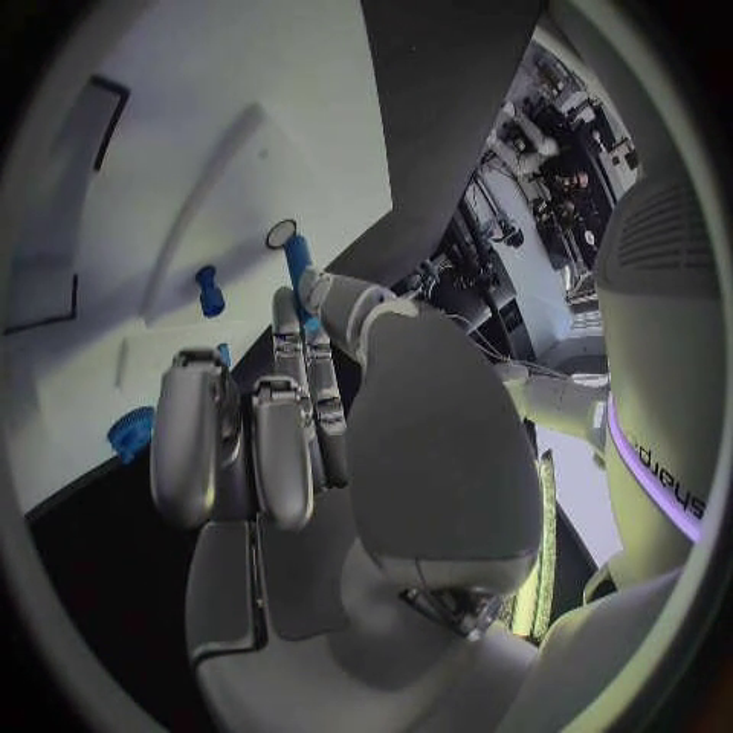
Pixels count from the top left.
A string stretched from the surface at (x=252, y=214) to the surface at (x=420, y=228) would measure 0.297 m.
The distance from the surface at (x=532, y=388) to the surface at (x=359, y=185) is 0.491 m.
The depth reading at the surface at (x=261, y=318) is 0.203 m.
